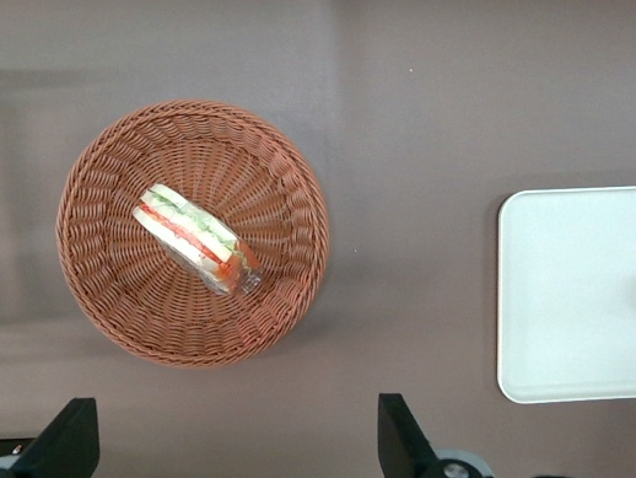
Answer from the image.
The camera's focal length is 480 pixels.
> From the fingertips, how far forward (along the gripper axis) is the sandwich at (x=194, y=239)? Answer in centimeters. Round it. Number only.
31
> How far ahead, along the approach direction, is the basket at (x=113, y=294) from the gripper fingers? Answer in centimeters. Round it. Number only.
38
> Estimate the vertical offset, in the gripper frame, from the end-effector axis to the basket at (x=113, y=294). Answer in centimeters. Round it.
down 9
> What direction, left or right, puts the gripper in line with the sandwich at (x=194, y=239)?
left
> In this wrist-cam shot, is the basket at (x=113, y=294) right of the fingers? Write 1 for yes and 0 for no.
0
